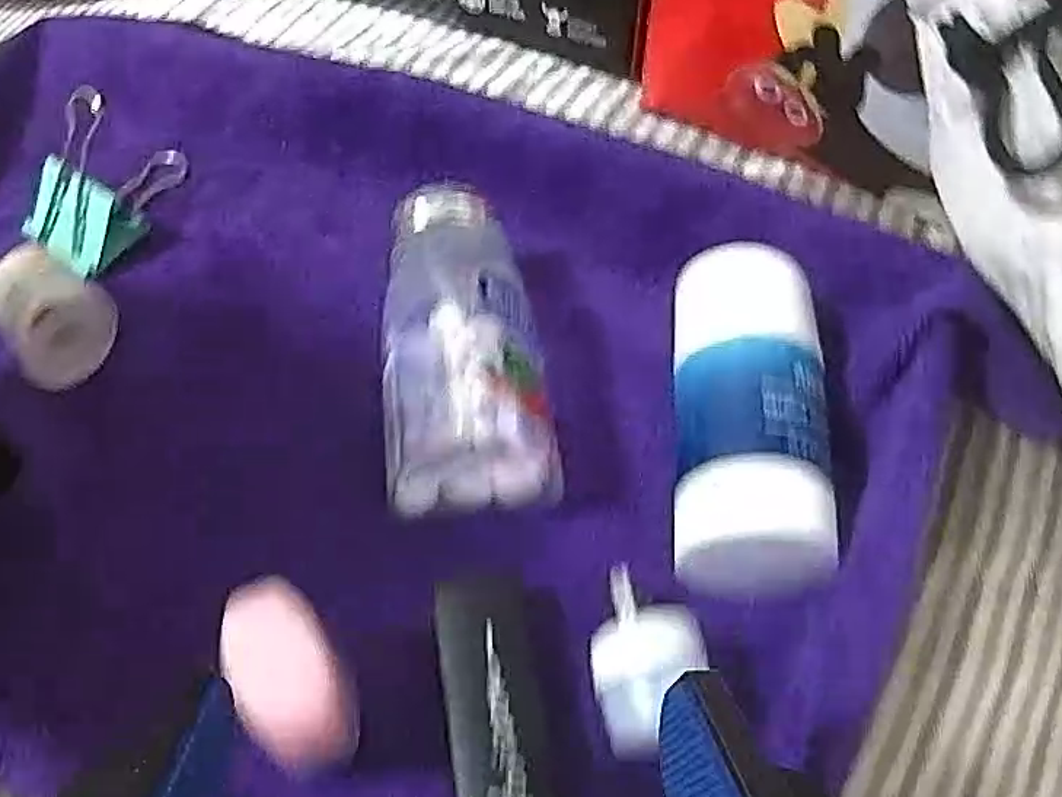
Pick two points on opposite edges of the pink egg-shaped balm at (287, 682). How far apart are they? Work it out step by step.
Actual size ≈ 3.9 cm
Edges: (244, 587), (327, 770)
Apparent size = √((327 − 244)² + (770 − 587)²) = 201 px
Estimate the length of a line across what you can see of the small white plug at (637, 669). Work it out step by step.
Actual size ≈ 2.8 cm
Edges: (606, 732), (670, 606)
Apparent size = √((670 − 606)² + (732 − 606)²) = 141 px
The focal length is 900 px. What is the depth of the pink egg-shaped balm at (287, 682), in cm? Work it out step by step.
Depth = focal length × actual size / apparent size = 900 × 3.9 / 201 = 17.5 cm
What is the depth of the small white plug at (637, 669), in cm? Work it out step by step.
Depth = focal length × actual size / apparent size = 900 × 2.8 / 141 = 17.9 cm
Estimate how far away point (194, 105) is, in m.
0.28
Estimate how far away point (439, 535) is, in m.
0.21
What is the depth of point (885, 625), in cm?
15.9
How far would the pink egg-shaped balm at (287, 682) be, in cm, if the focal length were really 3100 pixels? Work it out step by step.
Depth = focal length × actual size / apparent size = 3100 × 3.9 / 201 = 60.1 cm
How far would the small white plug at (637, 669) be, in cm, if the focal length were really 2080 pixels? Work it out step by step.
Depth = focal length × actual size / apparent size = 2080 × 2.8 / 141 = 41.3 cm
